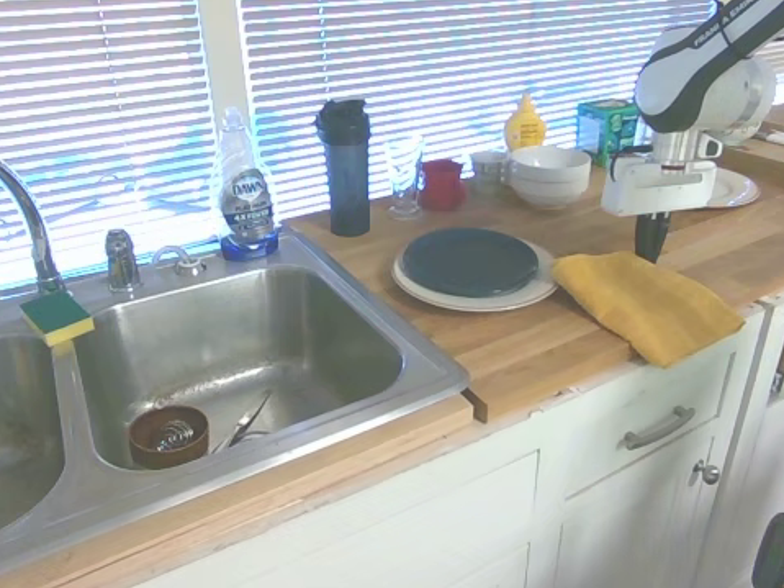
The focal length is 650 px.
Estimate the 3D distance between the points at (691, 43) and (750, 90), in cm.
11.0
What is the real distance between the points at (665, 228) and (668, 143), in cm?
13.9
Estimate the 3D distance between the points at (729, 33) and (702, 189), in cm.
32.1
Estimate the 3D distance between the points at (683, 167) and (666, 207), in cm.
6.1
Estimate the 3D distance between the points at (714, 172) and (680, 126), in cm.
22.7
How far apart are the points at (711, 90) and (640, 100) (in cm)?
7.8
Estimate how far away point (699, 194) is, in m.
0.965
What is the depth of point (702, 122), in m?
0.782
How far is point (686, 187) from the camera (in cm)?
94.7
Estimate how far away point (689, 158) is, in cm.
89.5
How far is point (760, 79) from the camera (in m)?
0.781
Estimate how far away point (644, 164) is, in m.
0.895
